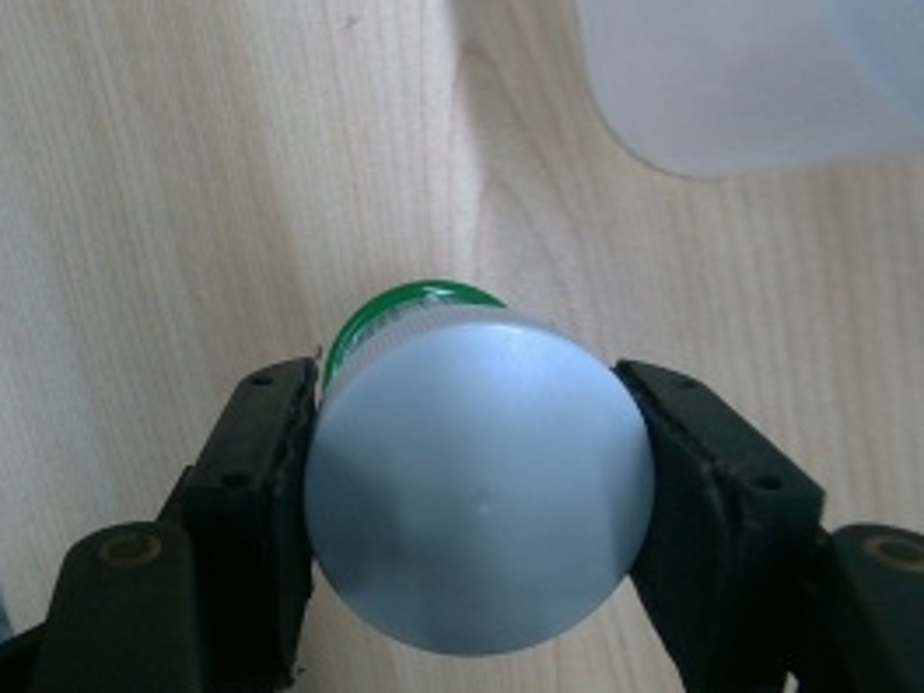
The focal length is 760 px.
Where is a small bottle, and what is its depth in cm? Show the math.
Position in the image: (477, 467)
Opposite edges: (444, 653), (515, 314)
Size in the image = √((515 − 444)² + (653 − 314)²) = 346 px
Real size ≈ 3.9 cm
Depth = focal length × real size / size in the image = 760 × 3.9 / 346 = 8.6 cm
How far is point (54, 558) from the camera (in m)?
0.180
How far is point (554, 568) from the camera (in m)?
0.084
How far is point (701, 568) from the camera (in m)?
0.075
